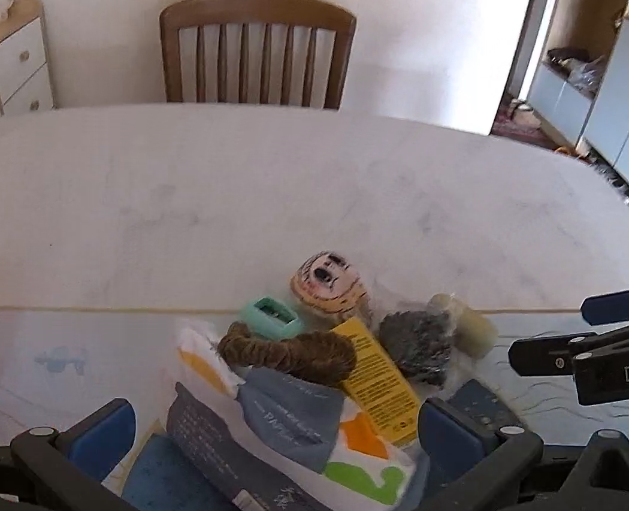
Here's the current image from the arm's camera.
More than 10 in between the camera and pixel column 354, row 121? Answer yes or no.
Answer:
yes
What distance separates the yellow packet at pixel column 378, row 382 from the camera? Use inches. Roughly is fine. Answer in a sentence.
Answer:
Measured from the camera, the yellow packet at pixel column 378, row 382 is 8 in away.
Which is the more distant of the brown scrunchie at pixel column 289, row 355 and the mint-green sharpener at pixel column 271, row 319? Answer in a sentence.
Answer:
Depth comparison of the brown scrunchie at pixel column 289, row 355 and the mint-green sharpener at pixel column 271, row 319: the farther is the mint-green sharpener.
